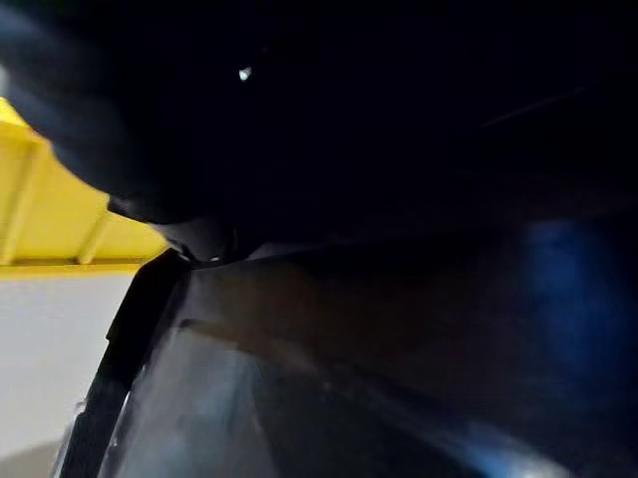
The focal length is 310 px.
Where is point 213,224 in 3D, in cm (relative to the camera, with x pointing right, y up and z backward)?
(-2.2, 0.8, -7.8)

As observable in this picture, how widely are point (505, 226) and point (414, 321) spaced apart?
0.092 ft

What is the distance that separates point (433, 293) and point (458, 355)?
0.014 meters

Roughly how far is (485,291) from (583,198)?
0.025m

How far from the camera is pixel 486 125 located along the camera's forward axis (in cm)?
7.2

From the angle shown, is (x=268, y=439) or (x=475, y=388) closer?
(x=475, y=388)

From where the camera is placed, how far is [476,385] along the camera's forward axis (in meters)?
0.061

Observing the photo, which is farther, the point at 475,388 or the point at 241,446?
the point at 241,446

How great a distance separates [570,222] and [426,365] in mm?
40

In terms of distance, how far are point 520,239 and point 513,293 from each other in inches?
0.45

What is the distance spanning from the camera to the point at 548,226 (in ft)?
0.206

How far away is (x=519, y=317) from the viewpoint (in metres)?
0.061

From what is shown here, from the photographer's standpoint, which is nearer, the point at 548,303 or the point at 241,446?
the point at 548,303

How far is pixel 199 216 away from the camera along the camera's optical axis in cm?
7.5

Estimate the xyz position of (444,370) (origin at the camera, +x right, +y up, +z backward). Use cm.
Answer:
(2.9, -2.4, -6.5)

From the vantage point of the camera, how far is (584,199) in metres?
0.061

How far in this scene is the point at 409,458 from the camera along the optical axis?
0.210 ft

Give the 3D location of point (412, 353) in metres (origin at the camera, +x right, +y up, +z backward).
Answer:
(0.024, -0.022, -0.070)

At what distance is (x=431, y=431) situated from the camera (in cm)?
6.2

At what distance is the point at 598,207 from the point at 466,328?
1.30 inches

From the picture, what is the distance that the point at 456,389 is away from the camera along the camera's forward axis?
63 mm
